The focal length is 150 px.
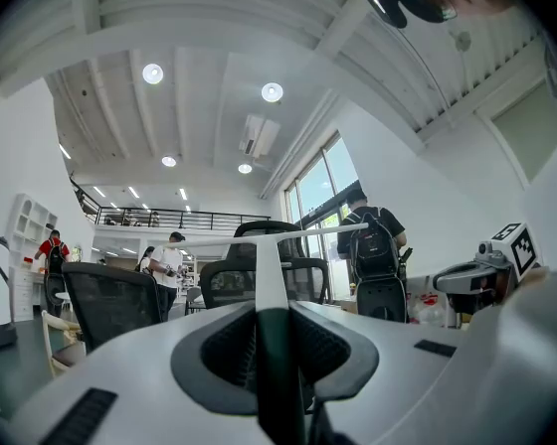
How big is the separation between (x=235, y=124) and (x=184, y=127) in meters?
1.868

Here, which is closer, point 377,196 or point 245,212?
point 377,196

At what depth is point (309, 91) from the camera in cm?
338.0

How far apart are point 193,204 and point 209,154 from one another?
2.246 meters

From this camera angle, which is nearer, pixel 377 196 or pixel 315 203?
pixel 377 196

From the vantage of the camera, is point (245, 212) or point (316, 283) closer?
point (316, 283)

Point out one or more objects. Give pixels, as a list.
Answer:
- handle [272, 291]
- level blade [281, 236]

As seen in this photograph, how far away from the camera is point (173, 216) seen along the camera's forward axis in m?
5.229

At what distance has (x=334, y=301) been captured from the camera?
11.398 feet

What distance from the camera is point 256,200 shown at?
6.661 meters

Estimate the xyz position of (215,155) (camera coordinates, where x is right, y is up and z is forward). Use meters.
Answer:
(-2.550, 2.781, 5.555)

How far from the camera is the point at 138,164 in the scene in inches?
185.36

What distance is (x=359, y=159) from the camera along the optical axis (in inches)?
107.74

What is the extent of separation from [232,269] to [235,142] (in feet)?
18.744

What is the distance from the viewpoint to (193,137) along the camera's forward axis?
4706 millimetres

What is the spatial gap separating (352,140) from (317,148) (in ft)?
4.898

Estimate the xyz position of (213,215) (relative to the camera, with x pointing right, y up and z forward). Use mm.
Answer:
(-2653, 318, 5782)

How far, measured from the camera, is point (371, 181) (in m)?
2.498
